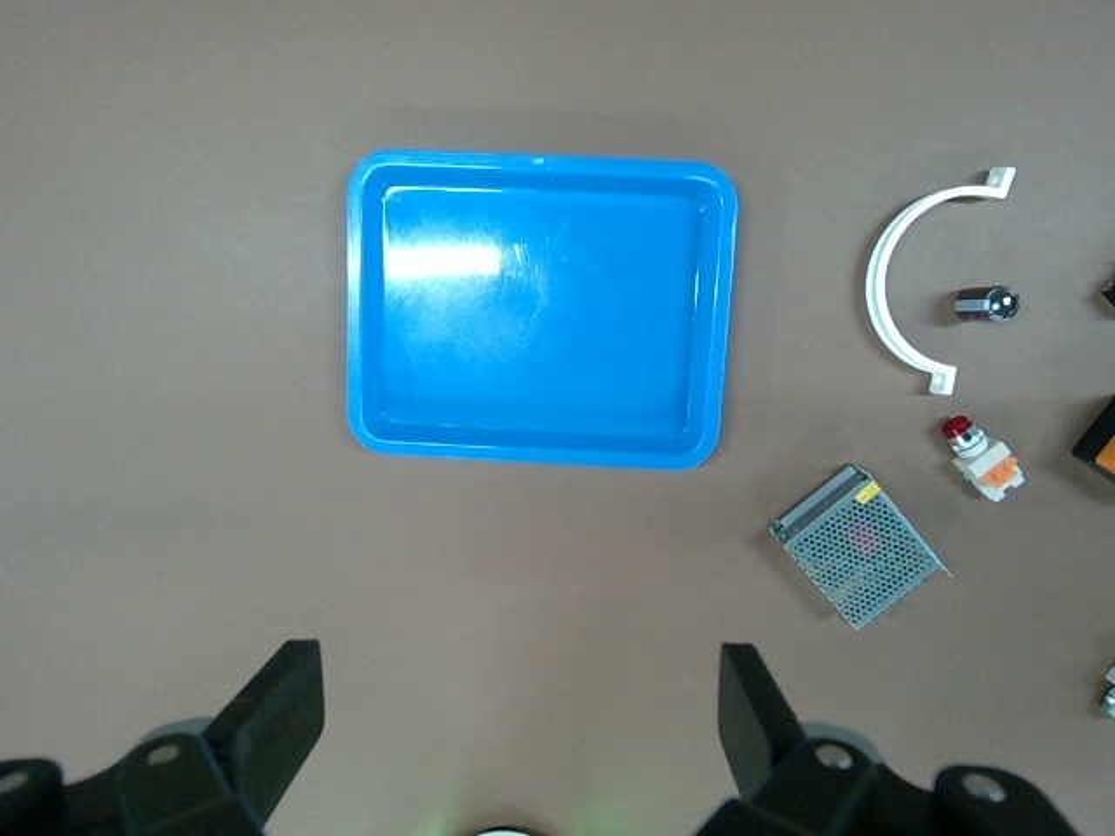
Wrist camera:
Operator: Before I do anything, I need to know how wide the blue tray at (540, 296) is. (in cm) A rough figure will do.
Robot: about 33cm
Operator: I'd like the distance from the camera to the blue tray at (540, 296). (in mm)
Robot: about 615mm
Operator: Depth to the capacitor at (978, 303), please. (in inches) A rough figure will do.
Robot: about 22in
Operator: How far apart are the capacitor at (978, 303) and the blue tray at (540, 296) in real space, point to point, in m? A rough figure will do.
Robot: about 0.38m
